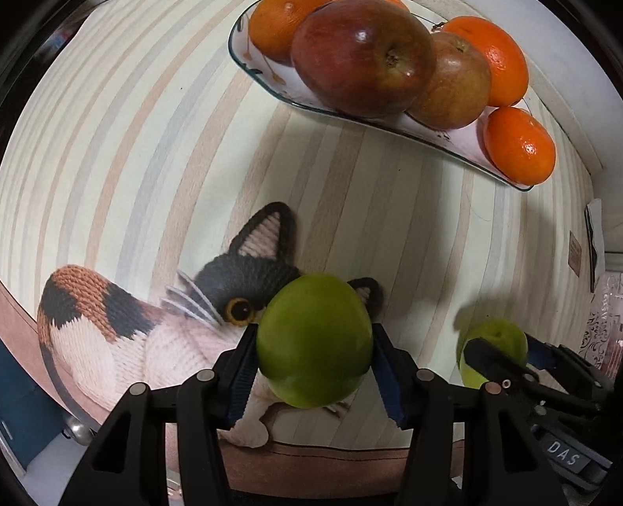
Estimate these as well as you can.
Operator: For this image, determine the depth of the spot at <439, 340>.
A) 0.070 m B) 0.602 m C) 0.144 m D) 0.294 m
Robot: C
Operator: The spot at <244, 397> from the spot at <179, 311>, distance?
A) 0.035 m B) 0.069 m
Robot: B
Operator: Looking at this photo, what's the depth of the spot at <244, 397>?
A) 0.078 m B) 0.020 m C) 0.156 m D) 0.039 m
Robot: A
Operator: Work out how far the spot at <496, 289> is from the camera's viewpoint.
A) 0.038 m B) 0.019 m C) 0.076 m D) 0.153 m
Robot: D
